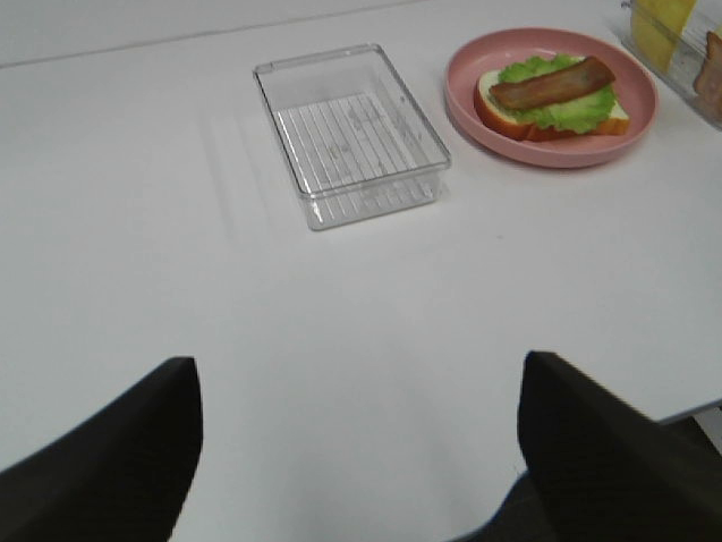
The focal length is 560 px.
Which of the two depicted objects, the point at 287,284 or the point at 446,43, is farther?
the point at 446,43

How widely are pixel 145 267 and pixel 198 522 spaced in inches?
8.07

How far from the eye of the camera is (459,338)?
41.7 centimetres

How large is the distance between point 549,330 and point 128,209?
1.198 feet

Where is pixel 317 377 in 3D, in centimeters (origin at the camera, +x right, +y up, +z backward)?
(-3.0, -7.4, -39.7)

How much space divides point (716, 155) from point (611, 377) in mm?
288

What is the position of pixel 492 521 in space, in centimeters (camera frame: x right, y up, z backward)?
(7.9, -15.0, -34.6)

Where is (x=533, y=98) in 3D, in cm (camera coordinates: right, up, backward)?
(16.6, 16.7, -53.7)

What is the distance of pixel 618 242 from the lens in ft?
1.563

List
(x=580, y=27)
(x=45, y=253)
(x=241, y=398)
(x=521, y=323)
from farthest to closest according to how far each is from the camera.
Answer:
(x=580, y=27) > (x=45, y=253) > (x=521, y=323) > (x=241, y=398)

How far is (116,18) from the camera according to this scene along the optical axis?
0.679 meters

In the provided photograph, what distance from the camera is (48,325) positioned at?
1.377ft

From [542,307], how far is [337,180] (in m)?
0.213

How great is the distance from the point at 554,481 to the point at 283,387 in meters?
0.302

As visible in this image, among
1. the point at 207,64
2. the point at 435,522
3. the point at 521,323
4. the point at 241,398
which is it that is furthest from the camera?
the point at 207,64

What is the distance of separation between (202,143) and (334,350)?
0.266m

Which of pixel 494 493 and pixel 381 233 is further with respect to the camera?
pixel 381 233

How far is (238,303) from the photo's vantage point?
0.434 meters

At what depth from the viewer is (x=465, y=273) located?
454 mm

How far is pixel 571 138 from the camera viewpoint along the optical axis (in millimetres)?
546

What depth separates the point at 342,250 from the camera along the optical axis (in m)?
0.468

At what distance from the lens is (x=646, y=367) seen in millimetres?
406

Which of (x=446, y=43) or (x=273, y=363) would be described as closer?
(x=273, y=363)
